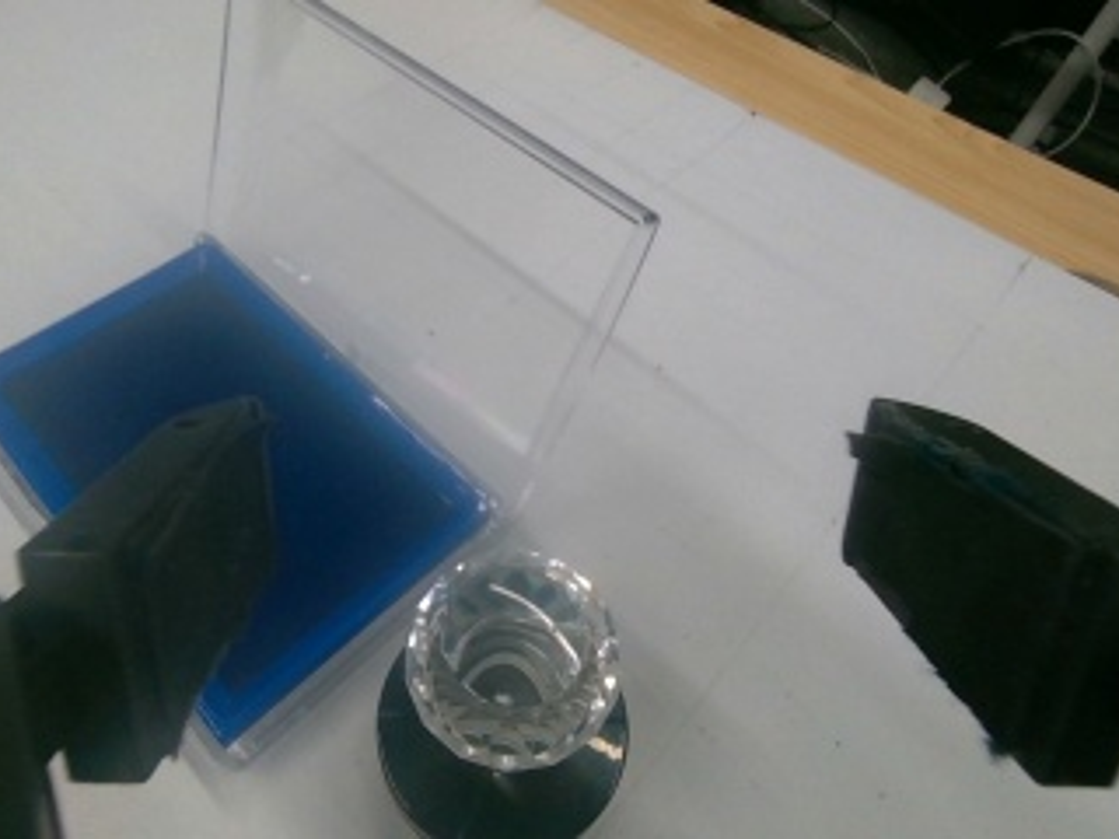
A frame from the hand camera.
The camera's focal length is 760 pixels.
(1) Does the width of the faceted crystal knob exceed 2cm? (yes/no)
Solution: yes
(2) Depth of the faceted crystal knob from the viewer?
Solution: 12.0cm
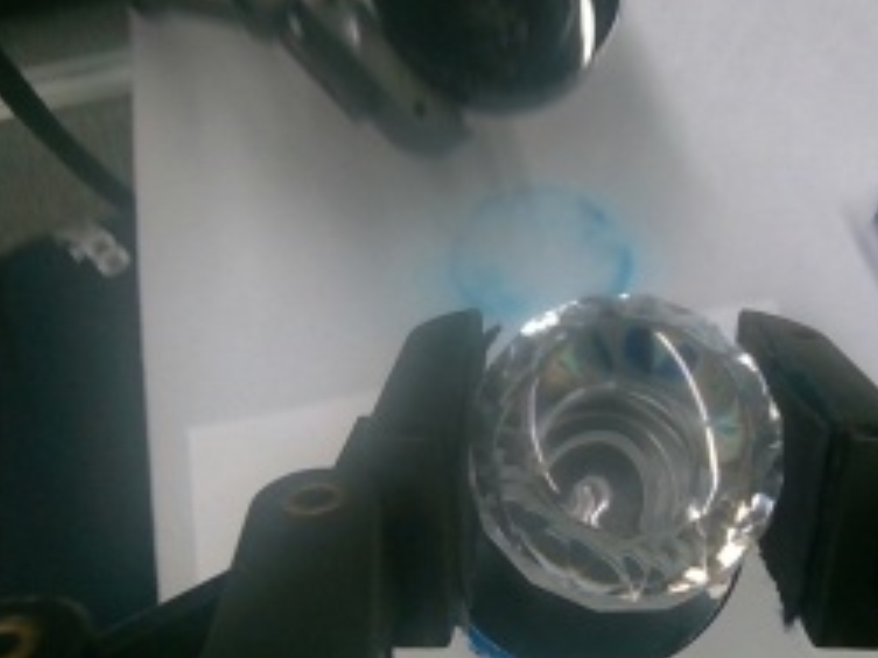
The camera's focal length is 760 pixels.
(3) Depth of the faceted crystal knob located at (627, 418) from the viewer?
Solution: 8.7cm
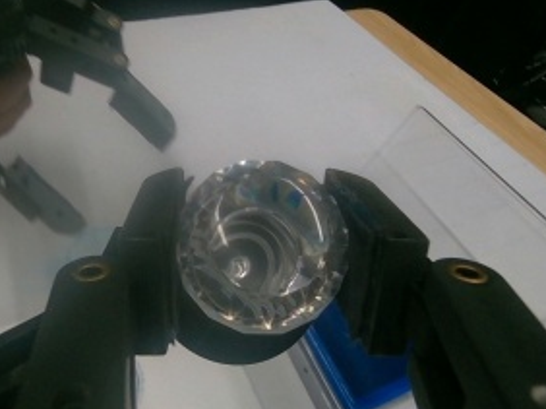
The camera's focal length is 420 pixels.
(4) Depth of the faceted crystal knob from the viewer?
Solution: 8.7cm
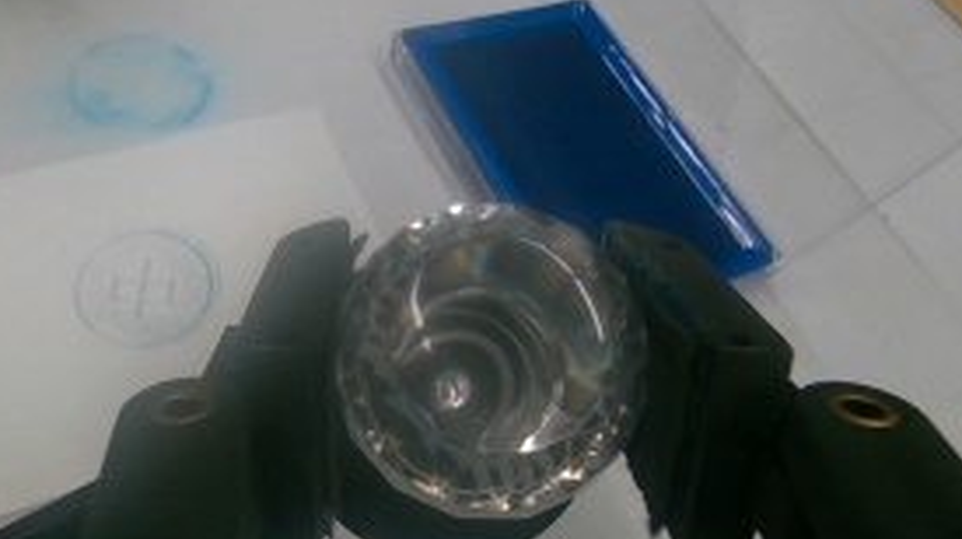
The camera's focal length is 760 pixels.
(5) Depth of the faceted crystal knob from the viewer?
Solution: 8.7cm
